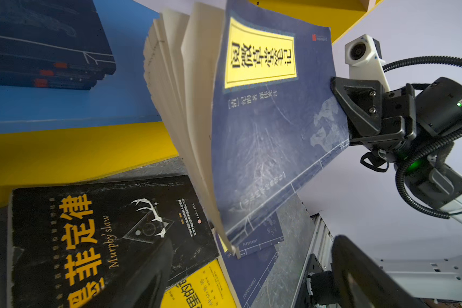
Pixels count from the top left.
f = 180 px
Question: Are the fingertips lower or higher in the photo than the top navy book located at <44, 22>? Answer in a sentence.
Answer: The fingertips are lower in the photo.

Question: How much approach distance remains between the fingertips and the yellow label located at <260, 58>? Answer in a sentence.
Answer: The forward offset of the yellow label located at <260, 58> from the gripper's fingertips along the gripper's axis is 7.4 cm.

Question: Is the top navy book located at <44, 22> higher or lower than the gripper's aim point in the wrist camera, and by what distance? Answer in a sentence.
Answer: In the wrist camera image, the vertical offset of the top navy book located at <44, 22> from the gripper's pointing line is 10.2 cm up.

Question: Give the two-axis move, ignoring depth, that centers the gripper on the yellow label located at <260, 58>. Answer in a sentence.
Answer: Along its own axes, the gripper should go toward the yellow label located at <260, 58> by 1.0 cm right and 8.1 cm up.

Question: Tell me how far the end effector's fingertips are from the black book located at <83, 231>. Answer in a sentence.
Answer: The gap between the jaw tips and the black book located at <83, 231> is about 21.1 cm.

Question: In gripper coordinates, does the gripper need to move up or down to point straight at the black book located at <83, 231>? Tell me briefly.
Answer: Move down.

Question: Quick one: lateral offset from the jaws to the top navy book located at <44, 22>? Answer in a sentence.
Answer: I need to move sideways to line up with the top navy book located at <44, 22>, and the move is 13.6 cm left.

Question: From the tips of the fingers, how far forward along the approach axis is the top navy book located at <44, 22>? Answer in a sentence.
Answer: In the gripper's forward direction, the gap from the tips to the top navy book located at <44, 22> measures 8.3 cm.

